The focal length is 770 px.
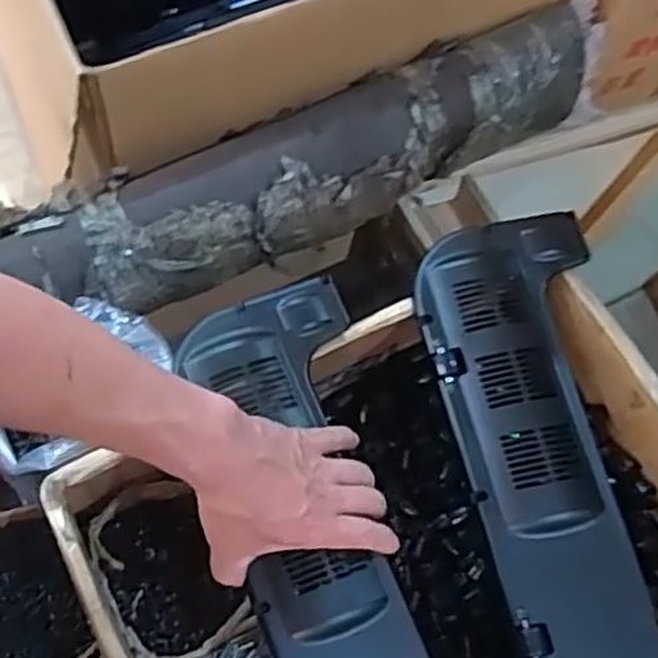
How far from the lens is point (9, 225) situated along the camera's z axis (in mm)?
704

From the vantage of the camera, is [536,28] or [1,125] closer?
[536,28]

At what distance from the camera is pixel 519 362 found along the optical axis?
692 millimetres

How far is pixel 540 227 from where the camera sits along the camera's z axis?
0.761 metres

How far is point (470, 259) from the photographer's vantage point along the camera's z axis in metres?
0.729

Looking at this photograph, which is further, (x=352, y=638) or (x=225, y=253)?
(x=225, y=253)

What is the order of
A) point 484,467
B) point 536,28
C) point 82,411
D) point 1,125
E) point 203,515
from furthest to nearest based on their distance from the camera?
1. point 1,125
2. point 536,28
3. point 484,467
4. point 203,515
5. point 82,411

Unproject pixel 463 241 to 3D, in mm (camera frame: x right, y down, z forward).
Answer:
(117, -75, 739)

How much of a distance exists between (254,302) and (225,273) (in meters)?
0.101

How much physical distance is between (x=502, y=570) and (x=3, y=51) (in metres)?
0.975

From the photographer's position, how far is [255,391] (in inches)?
24.76

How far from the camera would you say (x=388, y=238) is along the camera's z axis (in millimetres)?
1007

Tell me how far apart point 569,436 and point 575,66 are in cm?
41.6

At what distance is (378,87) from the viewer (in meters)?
0.818

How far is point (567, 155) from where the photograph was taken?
1.164 metres

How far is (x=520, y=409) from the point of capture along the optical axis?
0.677m

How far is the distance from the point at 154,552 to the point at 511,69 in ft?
1.964

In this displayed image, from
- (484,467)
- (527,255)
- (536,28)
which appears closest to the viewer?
(484,467)

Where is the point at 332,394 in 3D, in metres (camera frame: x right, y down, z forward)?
(0.001, 0.071, 0.821)

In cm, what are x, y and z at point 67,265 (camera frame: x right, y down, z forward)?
(-24.2, -5.9, 69.3)

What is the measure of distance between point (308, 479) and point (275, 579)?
0.094 m

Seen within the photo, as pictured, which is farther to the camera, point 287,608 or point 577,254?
point 577,254

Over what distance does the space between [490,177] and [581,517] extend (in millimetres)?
601
